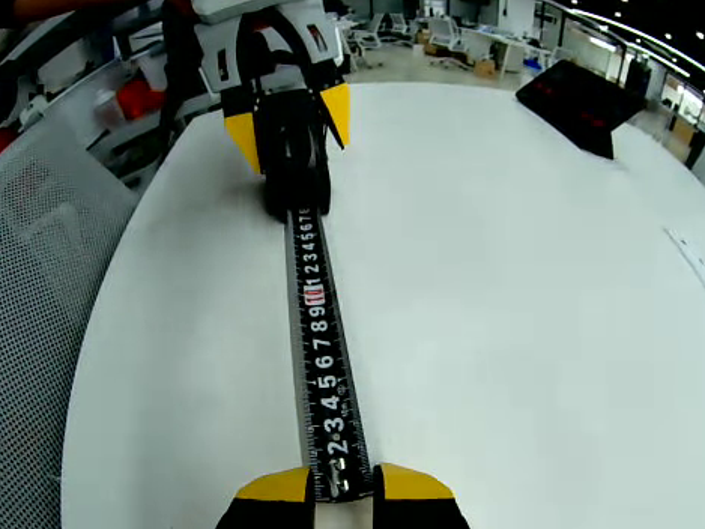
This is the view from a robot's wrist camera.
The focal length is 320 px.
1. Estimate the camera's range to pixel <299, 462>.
Roughly 11.4cm.
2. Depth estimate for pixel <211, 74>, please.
I'd estimate 18.4cm.
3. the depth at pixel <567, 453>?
10.6cm from the camera.
